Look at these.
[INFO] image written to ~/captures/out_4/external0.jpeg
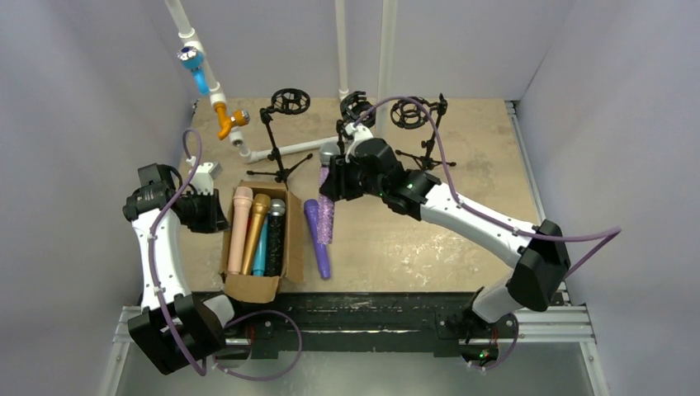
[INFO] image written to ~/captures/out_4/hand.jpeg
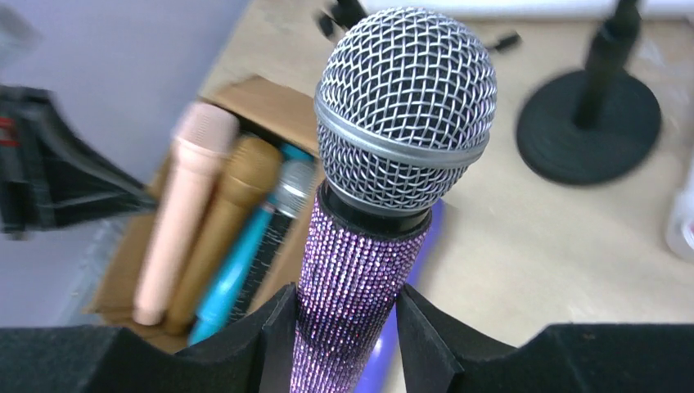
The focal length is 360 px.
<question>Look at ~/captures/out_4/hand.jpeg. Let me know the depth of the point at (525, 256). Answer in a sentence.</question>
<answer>I'd say 12.5 inches.</answer>
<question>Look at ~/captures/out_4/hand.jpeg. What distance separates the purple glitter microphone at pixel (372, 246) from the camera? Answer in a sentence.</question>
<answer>I'd say 3.9 inches.</answer>
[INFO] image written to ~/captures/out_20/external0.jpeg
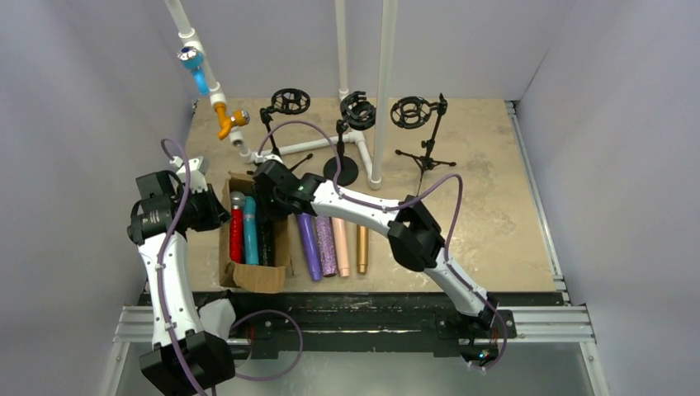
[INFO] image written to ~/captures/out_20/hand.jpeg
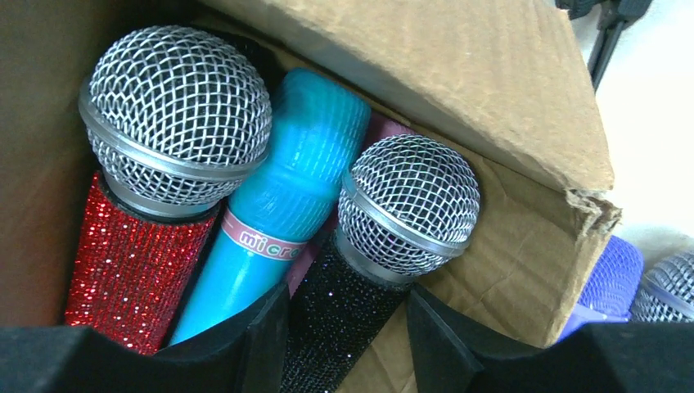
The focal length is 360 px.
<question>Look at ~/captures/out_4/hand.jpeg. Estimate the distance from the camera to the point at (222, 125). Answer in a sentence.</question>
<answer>I'd say 12.2 inches.</answer>
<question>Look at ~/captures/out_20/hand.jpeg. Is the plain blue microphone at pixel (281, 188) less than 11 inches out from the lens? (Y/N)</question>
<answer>Y</answer>
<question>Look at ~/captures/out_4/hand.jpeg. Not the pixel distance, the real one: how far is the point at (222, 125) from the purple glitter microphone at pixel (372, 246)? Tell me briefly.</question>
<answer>~10.1 inches</answer>
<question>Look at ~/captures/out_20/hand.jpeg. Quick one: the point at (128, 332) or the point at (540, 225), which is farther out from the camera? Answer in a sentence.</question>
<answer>I think the point at (128, 332).</answer>
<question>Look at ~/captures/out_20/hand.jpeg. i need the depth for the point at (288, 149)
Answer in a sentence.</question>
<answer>That's 4.5 inches.</answer>
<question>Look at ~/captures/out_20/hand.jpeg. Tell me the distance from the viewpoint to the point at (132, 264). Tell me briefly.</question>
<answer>Around 4.5 inches.</answer>
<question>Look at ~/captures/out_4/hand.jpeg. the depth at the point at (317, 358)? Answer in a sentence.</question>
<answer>Its depth is about 5.0 inches.</answer>
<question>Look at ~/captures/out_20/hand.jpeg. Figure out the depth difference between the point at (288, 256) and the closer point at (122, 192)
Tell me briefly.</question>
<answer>Around 1.1 inches, I think.</answer>
